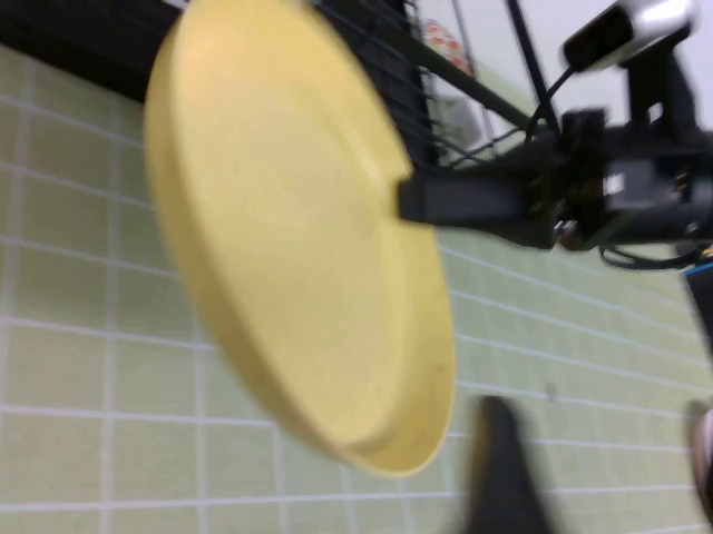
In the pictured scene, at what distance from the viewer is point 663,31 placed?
299 mm

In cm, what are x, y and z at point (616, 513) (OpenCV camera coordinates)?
(23.6, 21.3, 60.9)

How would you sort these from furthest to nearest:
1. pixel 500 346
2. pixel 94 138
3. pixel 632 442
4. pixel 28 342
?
pixel 632 442 > pixel 500 346 > pixel 94 138 > pixel 28 342

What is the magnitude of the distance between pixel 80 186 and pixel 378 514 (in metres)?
0.262

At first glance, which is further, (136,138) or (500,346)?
(500,346)

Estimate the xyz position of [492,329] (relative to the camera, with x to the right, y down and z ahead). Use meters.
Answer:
(0.126, 0.048, 0.607)

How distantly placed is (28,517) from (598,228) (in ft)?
0.923

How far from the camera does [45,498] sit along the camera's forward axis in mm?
293

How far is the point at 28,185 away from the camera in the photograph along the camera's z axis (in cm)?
35.5

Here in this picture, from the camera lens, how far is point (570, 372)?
0.670 m

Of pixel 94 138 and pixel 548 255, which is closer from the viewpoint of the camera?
pixel 94 138

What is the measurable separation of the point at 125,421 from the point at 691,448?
2.251ft

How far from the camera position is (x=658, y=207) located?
311 millimetres

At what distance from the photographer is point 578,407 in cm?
64.8

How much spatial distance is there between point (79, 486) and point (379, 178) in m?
0.197

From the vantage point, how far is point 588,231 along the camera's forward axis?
32.2 centimetres

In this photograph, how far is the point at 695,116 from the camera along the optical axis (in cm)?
32.6

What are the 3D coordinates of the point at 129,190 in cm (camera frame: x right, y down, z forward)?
(-13.2, -5.1, 40.1)

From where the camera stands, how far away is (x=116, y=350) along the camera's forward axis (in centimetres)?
34.5

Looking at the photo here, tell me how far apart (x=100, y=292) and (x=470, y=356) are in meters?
0.318

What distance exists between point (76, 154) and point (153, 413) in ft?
0.510

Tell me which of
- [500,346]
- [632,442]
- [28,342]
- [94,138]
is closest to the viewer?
[28,342]

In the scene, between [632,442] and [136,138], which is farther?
[632,442]
